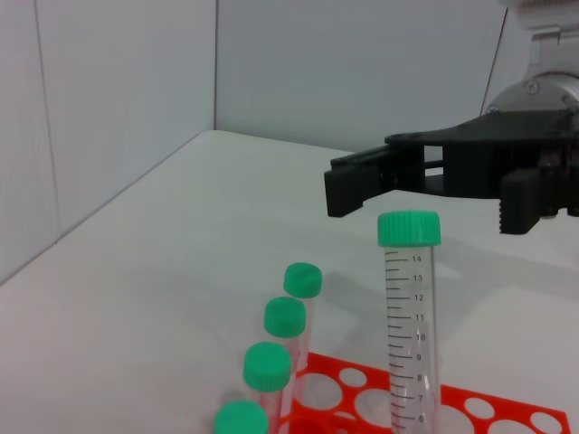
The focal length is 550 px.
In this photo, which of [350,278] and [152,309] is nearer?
[152,309]

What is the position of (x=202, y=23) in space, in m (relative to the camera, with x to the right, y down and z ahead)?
(-0.107, -0.258, 0.731)

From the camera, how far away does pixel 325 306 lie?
1.542ft

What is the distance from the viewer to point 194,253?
524 millimetres

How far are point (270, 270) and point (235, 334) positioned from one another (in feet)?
0.311

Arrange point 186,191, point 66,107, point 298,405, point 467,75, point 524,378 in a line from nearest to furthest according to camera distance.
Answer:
point 298,405 < point 524,378 < point 66,107 < point 186,191 < point 467,75

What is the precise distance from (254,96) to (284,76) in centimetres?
5.5

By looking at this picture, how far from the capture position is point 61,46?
0.470m

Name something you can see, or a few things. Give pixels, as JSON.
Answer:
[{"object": "held tube", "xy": [409, 316]}]

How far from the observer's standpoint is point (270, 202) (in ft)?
2.071

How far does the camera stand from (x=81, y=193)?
1.790 feet

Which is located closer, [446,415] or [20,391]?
[446,415]

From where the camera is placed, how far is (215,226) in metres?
0.573

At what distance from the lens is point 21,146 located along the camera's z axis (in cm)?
44.9

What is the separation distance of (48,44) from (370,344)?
13.96 inches

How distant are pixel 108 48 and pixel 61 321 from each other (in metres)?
0.268

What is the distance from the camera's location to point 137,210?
58.7 cm

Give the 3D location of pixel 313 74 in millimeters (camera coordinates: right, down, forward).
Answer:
(42, -204, 775)
